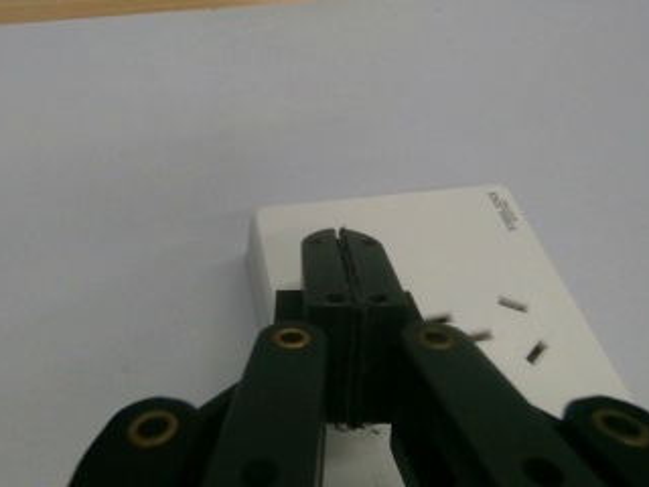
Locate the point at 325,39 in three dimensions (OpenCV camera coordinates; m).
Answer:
(0.000, -0.103, 0.222)

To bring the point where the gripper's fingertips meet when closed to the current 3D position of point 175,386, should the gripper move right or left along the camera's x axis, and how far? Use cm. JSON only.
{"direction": "left", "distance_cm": 4.3}

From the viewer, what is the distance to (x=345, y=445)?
0.272 ft

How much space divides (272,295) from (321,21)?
0.612 ft

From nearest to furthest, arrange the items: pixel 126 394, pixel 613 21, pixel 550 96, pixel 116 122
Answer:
pixel 126 394, pixel 116 122, pixel 550 96, pixel 613 21

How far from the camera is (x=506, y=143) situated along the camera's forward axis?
0.663ft

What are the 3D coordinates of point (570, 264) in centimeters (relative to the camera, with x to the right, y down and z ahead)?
(9.1, 0.8, 17.0)

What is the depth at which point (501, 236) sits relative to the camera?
0.138 m

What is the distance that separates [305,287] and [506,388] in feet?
0.123

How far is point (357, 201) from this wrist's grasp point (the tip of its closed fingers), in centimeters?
3.2

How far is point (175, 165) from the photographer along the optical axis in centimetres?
16.2

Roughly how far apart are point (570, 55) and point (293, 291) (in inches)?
9.62

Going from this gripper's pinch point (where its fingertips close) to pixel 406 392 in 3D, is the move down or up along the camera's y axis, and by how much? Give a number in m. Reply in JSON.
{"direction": "down", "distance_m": 0.017}

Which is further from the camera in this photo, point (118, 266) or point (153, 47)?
point (153, 47)

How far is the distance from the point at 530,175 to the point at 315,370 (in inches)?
6.43

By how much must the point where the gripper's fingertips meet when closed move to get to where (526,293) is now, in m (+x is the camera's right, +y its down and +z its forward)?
(0.055, 0.006, 0.014)

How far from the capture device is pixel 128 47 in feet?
0.635

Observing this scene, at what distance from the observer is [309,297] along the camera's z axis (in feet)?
0.264

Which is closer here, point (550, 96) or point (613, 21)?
point (550, 96)

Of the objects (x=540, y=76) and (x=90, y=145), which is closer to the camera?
(x=90, y=145)

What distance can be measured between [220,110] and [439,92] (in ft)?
0.343

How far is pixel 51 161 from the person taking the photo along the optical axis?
15.3 centimetres

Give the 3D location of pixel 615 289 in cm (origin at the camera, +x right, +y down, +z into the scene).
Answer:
(10.6, 1.7, 16.8)

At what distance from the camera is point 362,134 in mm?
189

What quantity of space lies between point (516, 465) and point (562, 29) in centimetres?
29.0

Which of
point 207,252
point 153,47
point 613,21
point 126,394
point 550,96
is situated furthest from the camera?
point 613,21

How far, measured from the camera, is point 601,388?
0.116m
